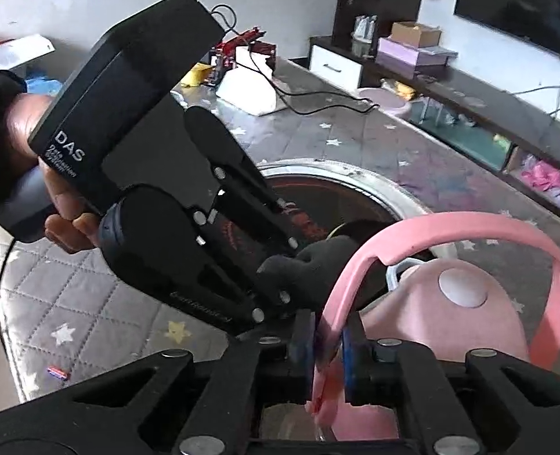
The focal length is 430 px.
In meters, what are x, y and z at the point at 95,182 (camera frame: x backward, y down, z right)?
(-0.181, -0.019, -0.083)

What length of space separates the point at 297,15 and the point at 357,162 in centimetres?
231.7

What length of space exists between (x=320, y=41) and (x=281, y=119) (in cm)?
218.6

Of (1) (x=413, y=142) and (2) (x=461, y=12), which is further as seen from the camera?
(2) (x=461, y=12)

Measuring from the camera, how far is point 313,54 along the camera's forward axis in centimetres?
275.6

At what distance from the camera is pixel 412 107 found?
2.33 meters

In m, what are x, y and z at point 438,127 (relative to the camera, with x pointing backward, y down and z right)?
(-2.251, -0.557, 0.870)

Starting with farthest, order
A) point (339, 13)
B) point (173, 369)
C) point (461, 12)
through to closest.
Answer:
point (339, 13) → point (461, 12) → point (173, 369)

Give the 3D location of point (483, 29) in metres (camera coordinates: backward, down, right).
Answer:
(-2.266, -1.230, 1.224)

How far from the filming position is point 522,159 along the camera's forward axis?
1877 millimetres

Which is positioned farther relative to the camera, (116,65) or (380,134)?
(380,134)

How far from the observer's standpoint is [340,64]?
2632mm

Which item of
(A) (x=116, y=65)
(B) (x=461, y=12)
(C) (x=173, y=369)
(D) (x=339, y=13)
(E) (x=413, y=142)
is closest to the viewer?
(C) (x=173, y=369)

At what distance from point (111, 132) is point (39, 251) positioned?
36.7 centimetres

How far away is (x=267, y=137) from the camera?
719 mm

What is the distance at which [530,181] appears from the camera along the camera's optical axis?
1.86 m

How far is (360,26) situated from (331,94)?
2141 mm

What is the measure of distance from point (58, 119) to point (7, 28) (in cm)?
215.4

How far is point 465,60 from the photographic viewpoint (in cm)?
245.7

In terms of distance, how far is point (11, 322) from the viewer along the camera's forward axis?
1.213ft

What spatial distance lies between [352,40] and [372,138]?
2342 millimetres

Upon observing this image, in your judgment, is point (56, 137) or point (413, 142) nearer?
point (56, 137)

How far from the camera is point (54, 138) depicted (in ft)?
0.56
